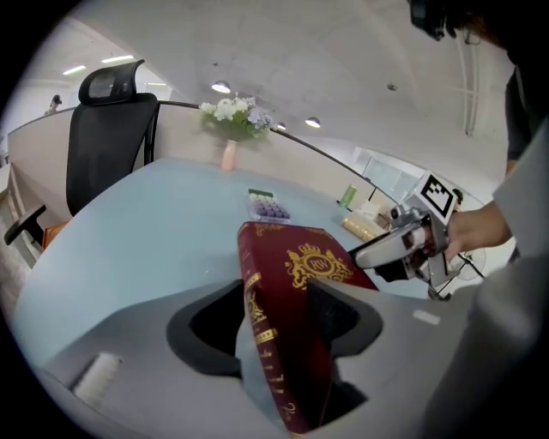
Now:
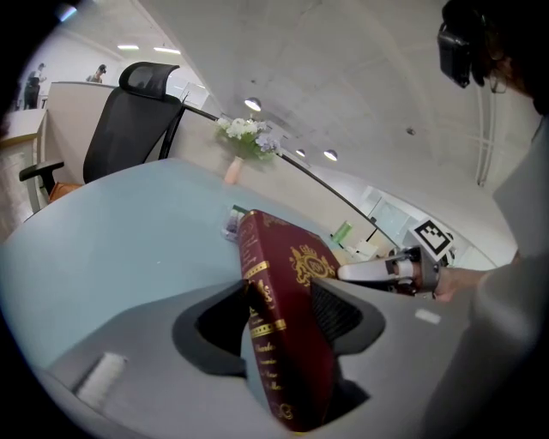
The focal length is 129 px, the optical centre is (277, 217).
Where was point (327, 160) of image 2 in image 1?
[310, 128]
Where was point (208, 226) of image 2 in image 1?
[234, 218]
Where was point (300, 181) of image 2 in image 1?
[298, 153]
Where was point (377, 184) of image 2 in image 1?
[366, 144]
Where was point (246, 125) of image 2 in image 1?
[235, 104]
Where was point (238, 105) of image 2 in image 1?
[205, 92]
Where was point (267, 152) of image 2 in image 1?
[261, 128]
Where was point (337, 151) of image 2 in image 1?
[319, 117]
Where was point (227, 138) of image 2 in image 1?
[215, 123]
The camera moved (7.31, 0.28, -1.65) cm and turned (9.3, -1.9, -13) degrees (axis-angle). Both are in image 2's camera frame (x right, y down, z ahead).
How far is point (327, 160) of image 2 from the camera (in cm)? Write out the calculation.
Match in image 1: (310, 128)
Lens distortion: too large to triangulate
Depth ≈ 567.3 cm
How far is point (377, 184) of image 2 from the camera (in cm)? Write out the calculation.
Match in image 1: (366, 144)
Lens distortion: too large to triangulate
Depth ≈ 334.3 cm
